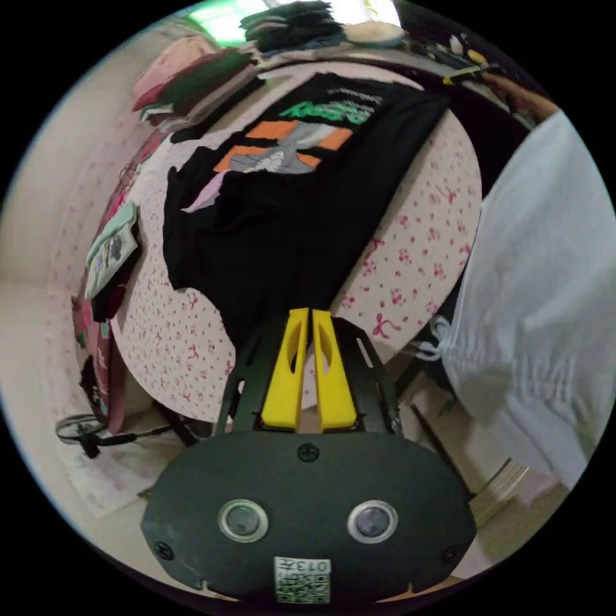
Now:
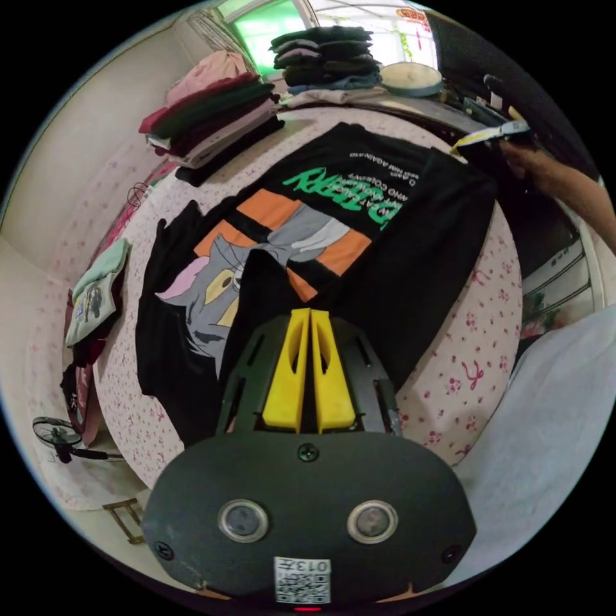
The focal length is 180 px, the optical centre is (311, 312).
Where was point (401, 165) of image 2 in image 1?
[369, 93]
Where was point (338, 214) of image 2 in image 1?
[327, 122]
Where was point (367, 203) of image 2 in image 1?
[346, 115]
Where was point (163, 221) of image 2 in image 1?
[173, 168]
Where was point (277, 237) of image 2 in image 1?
[284, 141]
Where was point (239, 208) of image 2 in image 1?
[247, 135]
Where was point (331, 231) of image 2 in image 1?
[324, 130]
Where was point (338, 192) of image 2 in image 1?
[324, 112]
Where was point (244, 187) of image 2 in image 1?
[246, 124]
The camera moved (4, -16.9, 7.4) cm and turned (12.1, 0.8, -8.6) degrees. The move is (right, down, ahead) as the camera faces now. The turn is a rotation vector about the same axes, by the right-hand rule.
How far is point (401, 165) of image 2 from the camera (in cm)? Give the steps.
Same point in image 1: (369, 93)
Lens distortion: too large to triangulate
Depth ≈ 24.2 cm
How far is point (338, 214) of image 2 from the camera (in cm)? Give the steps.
Same point in image 1: (327, 122)
Lens distortion: too large to triangulate
Depth ≈ 23.6 cm
